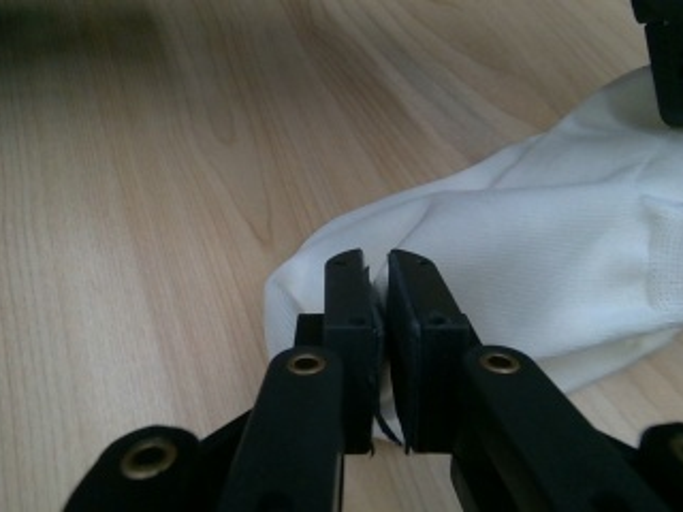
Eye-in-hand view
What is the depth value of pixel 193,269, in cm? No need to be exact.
15 centimeters
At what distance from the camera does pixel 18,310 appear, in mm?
142 millimeters
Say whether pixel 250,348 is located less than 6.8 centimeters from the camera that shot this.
no
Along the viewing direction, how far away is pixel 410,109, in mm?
195 millimeters
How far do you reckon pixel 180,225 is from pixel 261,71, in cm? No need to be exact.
8 centimeters
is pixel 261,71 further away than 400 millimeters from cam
no
